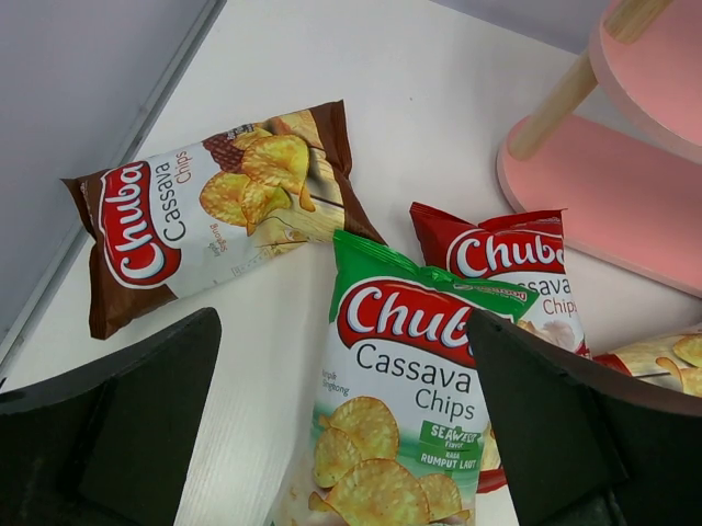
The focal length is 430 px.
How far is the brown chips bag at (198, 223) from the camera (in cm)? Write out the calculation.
Physical span ≈ 23.2 cm
Endpoints: (89, 257), (346, 178)
Apparent span = sqrt((346 - 89)^2 + (257 - 178)^2) = 269 px
Depth = focal length * physical span / apparent span = 430 * 23.2 / 269 = 37.1 cm
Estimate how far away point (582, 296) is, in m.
0.48
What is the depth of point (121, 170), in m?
0.39
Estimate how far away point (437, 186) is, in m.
0.50
